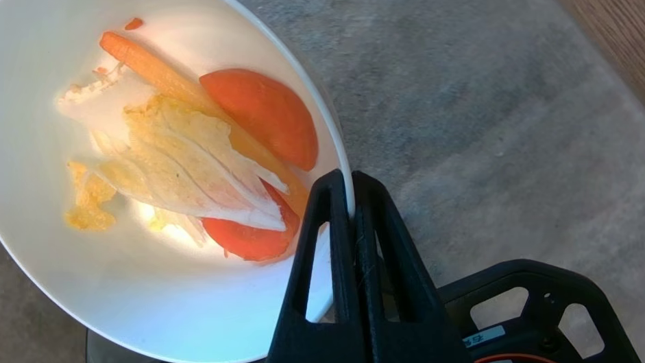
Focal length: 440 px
Tell me the distance from the viewpoint to the point at (637, 267). Write numbers in words.

Seventy-five centimetres.

Depth to the point at (286, 3), please. Write numbers in words.

Seventy-one centimetres.

What depth would a depth sensor at the camera report for the point at (441, 157)? Write numbers in words.

Seventy-five centimetres.

The point at (409, 171) nearer to the lens than the point at (49, 350)?

Yes.

